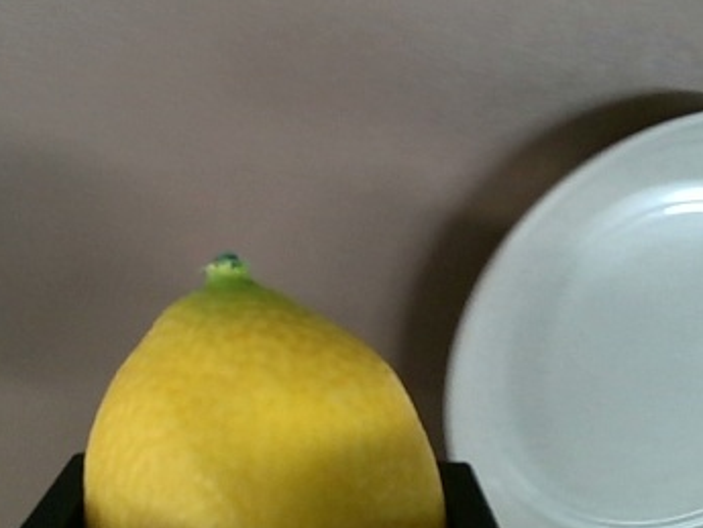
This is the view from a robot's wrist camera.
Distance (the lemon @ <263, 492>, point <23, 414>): 7.6 in.
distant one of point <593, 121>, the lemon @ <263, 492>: Point <593, 121>.
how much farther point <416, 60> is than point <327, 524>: 5.6 in.
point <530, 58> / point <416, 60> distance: 1.5 in.
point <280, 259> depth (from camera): 10.7 in.
